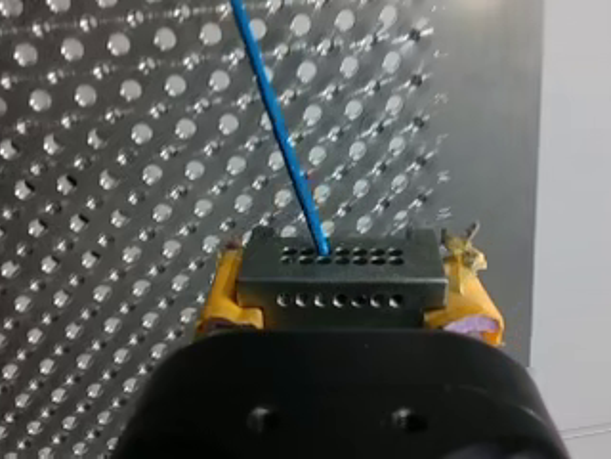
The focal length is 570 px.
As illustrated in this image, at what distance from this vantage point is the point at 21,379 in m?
0.33

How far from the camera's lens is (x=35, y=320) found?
1.045 ft

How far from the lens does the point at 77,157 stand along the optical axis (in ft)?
0.95

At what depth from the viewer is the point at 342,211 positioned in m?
0.33

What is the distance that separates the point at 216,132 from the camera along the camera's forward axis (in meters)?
0.31

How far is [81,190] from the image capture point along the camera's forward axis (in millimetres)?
297

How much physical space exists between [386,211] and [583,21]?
18.7cm

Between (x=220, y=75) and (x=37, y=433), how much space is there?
0.760 ft

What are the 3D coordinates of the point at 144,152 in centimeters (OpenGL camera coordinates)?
(-8.2, 4.0, -30.3)

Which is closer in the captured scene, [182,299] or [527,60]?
[527,60]

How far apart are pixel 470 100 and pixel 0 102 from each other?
0.23 metres

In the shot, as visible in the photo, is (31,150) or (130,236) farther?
(130,236)

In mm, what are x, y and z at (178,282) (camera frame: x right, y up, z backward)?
(-73, -30, -336)

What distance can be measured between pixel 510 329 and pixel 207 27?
25.4 centimetres

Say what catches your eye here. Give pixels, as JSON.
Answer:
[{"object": "black connector", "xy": [338, 274]}]

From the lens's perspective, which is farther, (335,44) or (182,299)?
(182,299)

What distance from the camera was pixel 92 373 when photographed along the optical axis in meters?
0.34

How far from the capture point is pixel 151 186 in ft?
1.02
